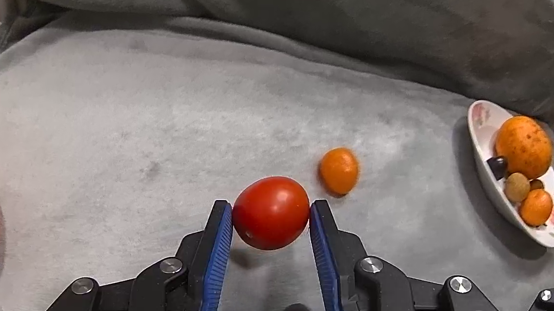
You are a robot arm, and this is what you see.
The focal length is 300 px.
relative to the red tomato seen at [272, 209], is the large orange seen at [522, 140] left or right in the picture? right
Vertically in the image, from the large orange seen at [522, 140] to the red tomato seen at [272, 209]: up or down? down
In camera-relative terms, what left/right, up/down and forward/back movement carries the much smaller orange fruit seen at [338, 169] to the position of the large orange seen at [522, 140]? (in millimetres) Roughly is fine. right by 209mm / up by 14mm / forward by 44mm
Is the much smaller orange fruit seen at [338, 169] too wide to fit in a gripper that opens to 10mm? yes
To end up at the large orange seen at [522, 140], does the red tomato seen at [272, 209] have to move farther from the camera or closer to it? farther
